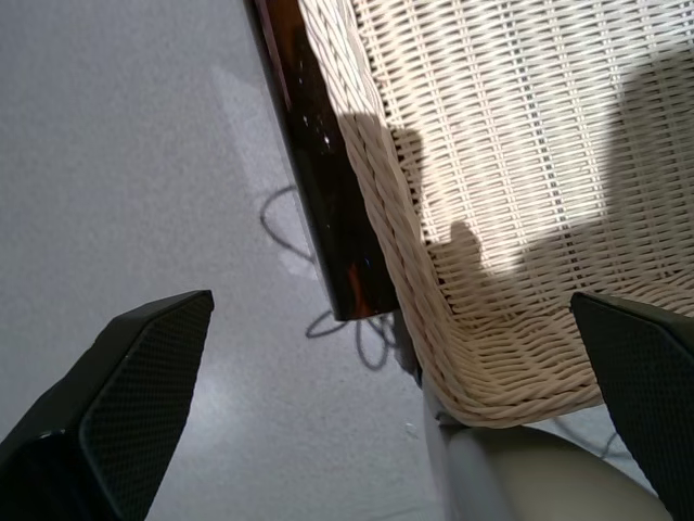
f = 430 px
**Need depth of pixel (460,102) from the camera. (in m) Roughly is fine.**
0.23 metres.

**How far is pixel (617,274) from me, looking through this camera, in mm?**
233 millimetres.

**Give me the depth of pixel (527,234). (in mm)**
236 millimetres.

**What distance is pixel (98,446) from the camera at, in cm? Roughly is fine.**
6 centimetres.

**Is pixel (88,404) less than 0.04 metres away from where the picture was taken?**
No.

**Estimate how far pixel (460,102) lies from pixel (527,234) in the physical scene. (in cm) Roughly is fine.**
8 centimetres.

